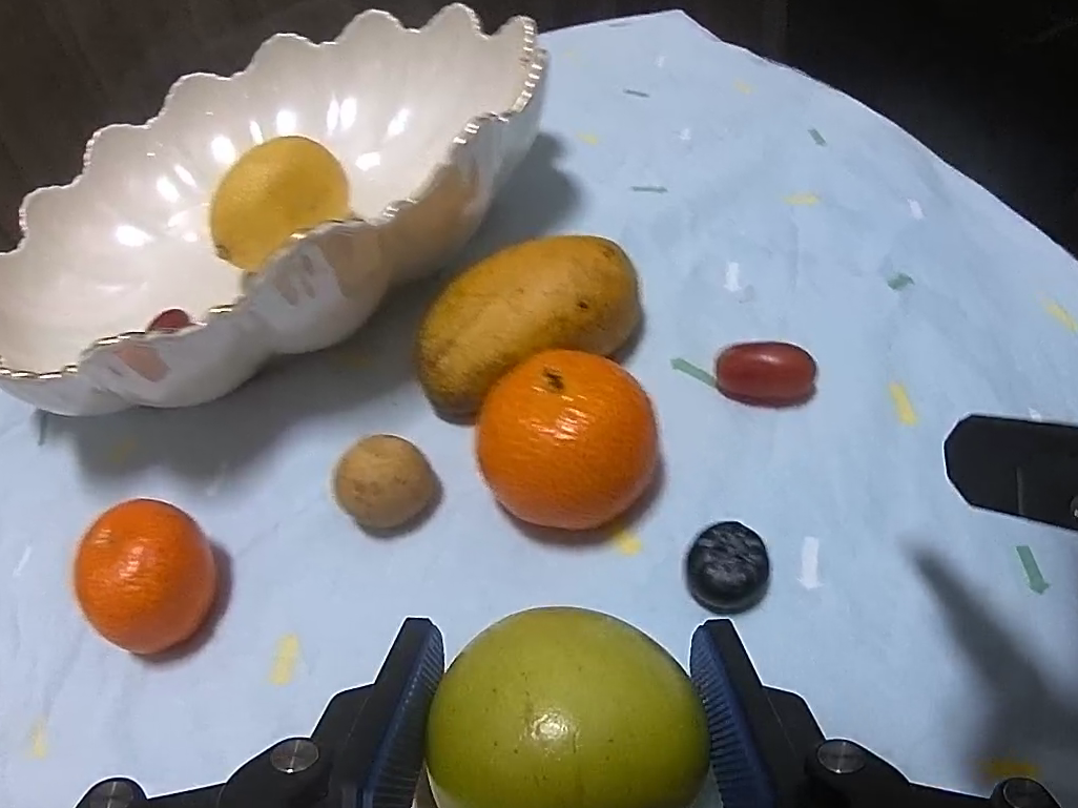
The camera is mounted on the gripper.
In a horizontally mirrored copy of this shot, the lemon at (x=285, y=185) sits on which side of the green apple, left or right? right
A hand sweeping in sideways from the left side of the frame would come level with which one first, the small orange at (x=564, y=432) or the lemon? the lemon
Starting a slow downward pan at the top of the picture, which would a viewer see before the other: the small orange at (x=564, y=432) or the lemon? the lemon
If detections are sorted by top-left-origin y in descending order, which comes first, the green apple or the small orange at (x=564, y=432)? the green apple
